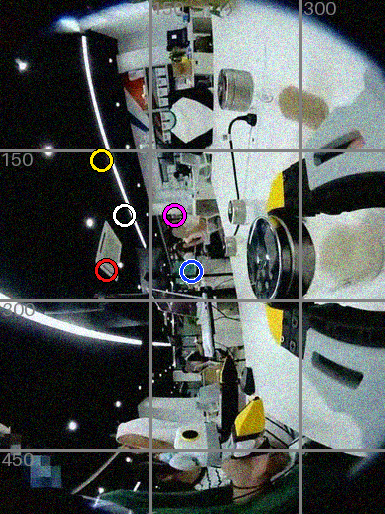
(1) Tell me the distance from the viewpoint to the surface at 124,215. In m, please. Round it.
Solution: 4.5 metres
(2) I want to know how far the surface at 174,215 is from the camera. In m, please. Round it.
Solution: 6.0 metres
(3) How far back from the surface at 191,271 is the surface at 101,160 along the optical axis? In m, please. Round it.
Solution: 1.0 metres
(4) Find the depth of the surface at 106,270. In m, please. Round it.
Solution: 2.9 metres
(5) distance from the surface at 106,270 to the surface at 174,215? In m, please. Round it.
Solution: 3.7 metres
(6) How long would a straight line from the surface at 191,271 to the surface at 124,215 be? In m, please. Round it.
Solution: 3.4 metres
